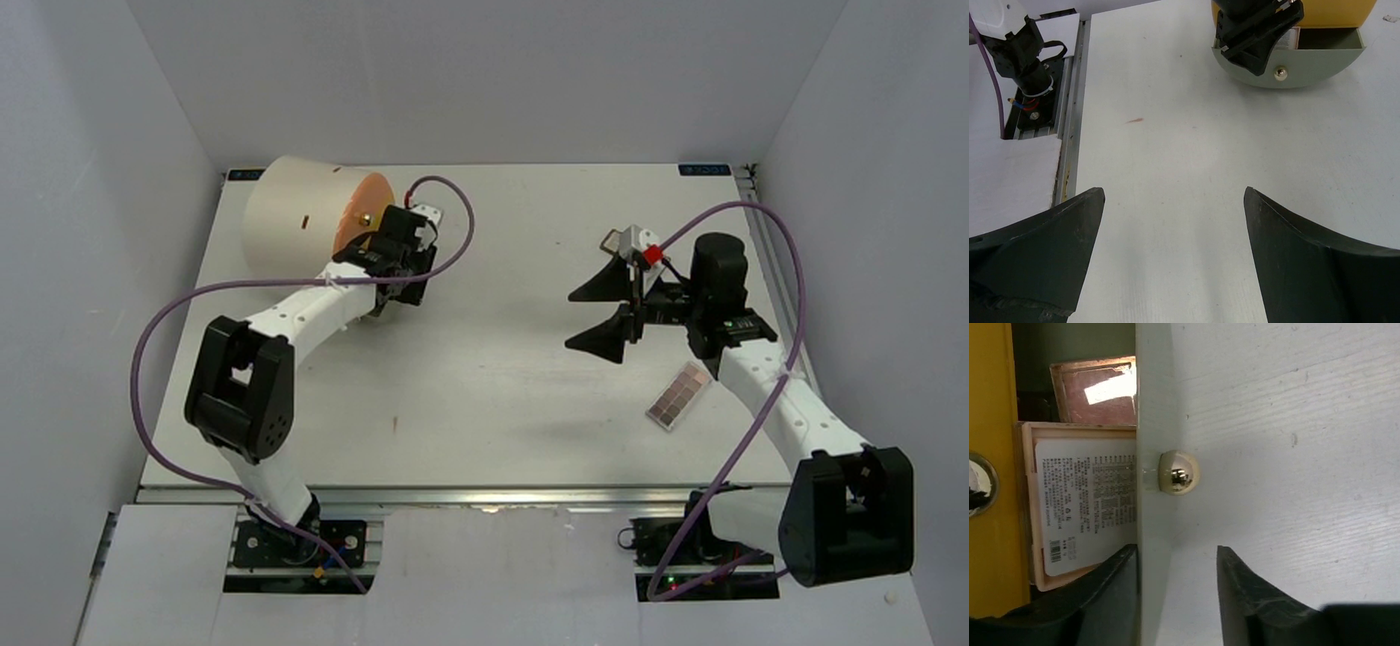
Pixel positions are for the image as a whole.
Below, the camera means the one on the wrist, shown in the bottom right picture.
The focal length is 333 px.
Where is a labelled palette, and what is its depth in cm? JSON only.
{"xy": [1082, 508], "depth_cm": 14.2}
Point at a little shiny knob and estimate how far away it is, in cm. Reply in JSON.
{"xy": [1178, 472], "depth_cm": 16.8}
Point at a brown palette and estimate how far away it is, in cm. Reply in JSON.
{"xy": [1095, 391], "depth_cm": 18.8}
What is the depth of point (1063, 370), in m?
0.19
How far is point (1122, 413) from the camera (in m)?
0.18
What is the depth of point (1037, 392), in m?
0.20
